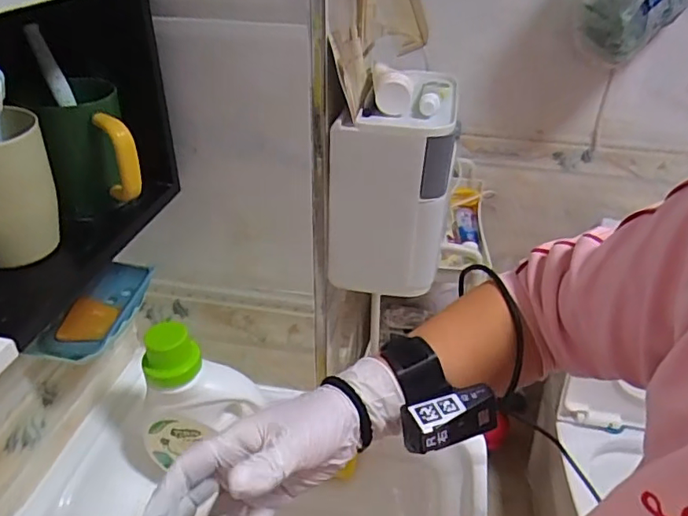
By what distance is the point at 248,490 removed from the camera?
305 millimetres

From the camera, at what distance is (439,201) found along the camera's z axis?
1.920 ft

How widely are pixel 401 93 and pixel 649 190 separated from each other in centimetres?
94.3

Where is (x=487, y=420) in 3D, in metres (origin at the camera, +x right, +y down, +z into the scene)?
(0.103, 0.117, 0.388)

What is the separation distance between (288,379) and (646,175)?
0.917 metres

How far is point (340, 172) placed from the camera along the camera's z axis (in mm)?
597

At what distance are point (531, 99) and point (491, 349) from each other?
40.47 inches

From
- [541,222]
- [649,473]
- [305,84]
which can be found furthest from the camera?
[541,222]

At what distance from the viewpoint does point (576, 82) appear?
1.297 m

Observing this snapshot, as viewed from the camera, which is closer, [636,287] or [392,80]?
[636,287]

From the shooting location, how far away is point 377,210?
0.624 metres

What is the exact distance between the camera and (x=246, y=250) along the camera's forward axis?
2.175 feet

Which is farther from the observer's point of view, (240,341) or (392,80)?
(240,341)

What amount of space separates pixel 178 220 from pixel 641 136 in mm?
1014

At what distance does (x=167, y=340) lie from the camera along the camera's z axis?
569 millimetres

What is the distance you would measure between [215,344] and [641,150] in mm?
928

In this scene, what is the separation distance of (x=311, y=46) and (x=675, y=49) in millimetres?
875

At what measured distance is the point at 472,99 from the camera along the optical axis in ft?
3.912

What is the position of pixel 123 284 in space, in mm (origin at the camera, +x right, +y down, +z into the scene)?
(-246, 29, 604)

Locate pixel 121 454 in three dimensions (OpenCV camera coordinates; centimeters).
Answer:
(-27.0, 23.8, 65.8)

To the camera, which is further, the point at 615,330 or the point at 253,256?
the point at 253,256

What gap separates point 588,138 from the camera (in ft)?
3.700

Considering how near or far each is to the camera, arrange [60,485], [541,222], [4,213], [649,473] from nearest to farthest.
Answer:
1. [649,473]
2. [4,213]
3. [60,485]
4. [541,222]
